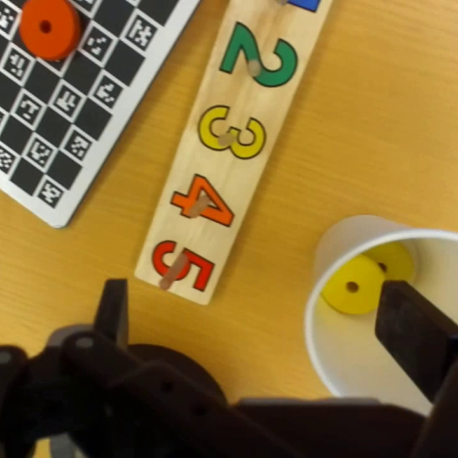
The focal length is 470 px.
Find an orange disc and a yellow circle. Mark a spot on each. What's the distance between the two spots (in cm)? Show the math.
Orange disc: at (50, 21), depth ≈ 27.7 cm
Yellow circle: at (352, 288), depth ≈ 29.3 cm
Gap across the image ≈ 24.6 cm
Depth gap = 29.3 − 27.7 = 1.6 cm
Distance = √(gap across the image² + depth gap²) = √(24.6² + 1.6²) = 24.7 cm
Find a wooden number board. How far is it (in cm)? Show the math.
Location: (270, 27)
Edges: (188, 120), (270, 154)
Apparent size = √((270 − 188)² + (154 − 120)²) = 89 px
Real size ≈ 5.4 cm
Distance = focal length × real size / apparent size = 470 × 5.4 / 89 = 28.5 cm
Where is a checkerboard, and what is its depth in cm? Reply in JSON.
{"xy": [27, 115], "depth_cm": 30.9}
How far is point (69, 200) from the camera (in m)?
0.319
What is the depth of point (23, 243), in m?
0.342
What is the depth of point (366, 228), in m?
0.227
